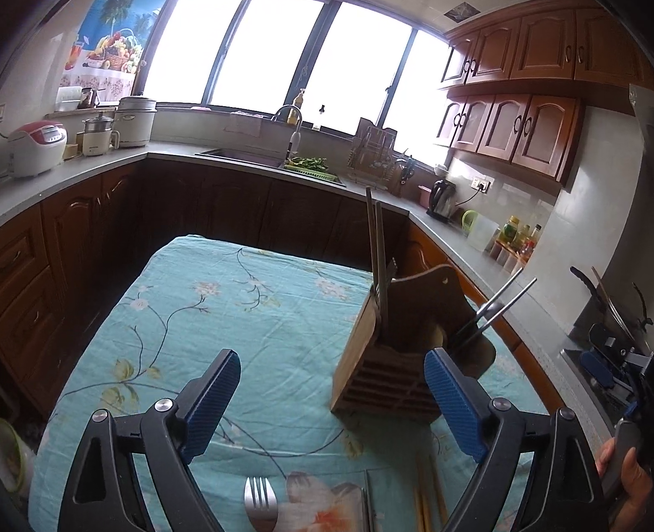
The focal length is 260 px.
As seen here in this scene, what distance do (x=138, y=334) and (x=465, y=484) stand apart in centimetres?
45.0

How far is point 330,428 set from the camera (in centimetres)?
24.5

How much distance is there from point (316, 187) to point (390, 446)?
45.62 inches

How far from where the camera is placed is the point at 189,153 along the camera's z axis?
1146 mm

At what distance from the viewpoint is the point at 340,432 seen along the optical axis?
242mm

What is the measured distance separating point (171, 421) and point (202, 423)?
1.1 cm

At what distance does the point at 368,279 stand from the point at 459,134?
61.26 inches

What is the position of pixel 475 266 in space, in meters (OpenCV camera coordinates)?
(0.568, -0.007, 0.879)

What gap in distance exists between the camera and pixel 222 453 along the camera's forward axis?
0.596 ft

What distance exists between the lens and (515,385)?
1.219ft

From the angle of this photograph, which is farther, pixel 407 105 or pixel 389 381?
pixel 407 105

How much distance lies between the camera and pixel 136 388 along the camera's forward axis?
0.20 metres

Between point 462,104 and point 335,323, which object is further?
point 462,104

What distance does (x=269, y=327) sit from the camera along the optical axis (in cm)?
35.6

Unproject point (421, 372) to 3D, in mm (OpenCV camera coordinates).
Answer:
(92, 102, 226)

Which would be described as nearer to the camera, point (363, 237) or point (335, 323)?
point (335, 323)

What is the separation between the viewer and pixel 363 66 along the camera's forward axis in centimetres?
174.6

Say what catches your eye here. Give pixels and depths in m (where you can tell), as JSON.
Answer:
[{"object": "wooden holder", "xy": [396, 362], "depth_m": 0.221}, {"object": "floral cloth", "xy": [227, 312], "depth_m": 0.354}, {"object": "wide windows", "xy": [287, 51]}, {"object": "blue cloth", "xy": [244, 329], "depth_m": 0.335}]
